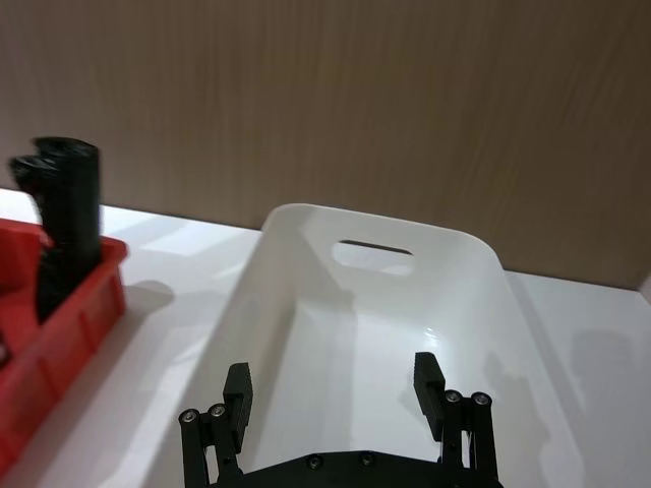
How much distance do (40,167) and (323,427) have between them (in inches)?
11.15

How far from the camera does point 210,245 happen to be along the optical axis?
1.612 feet

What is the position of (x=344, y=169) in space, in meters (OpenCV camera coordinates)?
(0.024, -0.089, 0.474)

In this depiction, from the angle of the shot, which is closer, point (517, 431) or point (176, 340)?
point (517, 431)

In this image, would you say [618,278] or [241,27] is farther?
[618,278]

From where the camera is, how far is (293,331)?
0.387 metres

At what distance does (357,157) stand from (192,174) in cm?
20.5

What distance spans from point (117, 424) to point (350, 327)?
8.37 inches

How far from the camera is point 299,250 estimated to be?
379 mm

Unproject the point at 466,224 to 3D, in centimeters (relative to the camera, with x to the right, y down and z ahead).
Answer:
(17.7, -2.5, 49.7)

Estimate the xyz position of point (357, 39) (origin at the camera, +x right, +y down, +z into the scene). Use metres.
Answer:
(0.033, -0.203, 0.394)

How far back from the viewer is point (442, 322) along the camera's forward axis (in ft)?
1.279

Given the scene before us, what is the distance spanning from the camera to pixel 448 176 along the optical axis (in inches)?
18.30

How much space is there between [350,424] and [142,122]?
39.8 cm

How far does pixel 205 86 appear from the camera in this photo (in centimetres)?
43.6

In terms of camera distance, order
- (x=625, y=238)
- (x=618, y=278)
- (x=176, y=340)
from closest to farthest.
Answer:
(x=176, y=340) → (x=625, y=238) → (x=618, y=278)

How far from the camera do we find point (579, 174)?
1.462 ft

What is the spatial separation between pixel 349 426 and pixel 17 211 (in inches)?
18.97

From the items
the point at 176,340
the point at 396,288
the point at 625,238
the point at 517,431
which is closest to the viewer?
the point at 517,431

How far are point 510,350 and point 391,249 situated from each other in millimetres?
266

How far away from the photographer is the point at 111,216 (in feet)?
1.701

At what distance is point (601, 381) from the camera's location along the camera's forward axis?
396 mm

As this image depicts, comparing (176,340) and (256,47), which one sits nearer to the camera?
(176,340)
